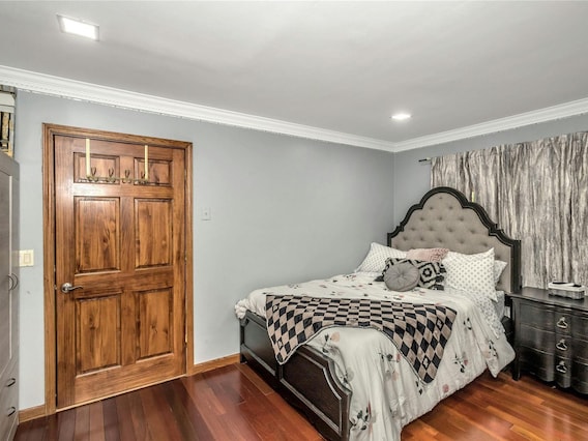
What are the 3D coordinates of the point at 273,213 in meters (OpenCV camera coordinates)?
(-0.21, -0.07, 3.57)

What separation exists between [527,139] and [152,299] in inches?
154

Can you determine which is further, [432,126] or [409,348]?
[432,126]

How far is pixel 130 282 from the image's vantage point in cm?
286

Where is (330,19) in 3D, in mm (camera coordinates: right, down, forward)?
(189, -1025, 1671)

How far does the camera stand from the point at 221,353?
326 centimetres

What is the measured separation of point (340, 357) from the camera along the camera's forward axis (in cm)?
203

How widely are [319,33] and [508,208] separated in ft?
9.12

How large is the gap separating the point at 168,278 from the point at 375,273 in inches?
89.4

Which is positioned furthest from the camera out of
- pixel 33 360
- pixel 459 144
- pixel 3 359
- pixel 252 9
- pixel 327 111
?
pixel 459 144

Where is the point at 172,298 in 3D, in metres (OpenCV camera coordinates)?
(-1.10, 0.71, 3.04)

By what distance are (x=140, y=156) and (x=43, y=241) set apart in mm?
958

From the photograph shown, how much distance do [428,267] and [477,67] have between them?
1.88 meters

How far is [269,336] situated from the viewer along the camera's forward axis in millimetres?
2701

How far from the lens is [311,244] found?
3.85 m

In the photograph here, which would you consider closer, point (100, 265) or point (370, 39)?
point (370, 39)

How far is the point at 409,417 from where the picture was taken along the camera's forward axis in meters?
2.16

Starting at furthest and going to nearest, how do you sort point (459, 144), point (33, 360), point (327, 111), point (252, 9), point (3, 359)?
point (459, 144) > point (327, 111) > point (33, 360) > point (3, 359) > point (252, 9)

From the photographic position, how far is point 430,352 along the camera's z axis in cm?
232

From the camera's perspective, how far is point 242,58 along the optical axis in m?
2.12

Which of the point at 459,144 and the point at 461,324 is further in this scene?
the point at 459,144

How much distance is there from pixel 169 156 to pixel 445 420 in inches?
120

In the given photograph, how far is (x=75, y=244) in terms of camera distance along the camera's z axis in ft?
8.67
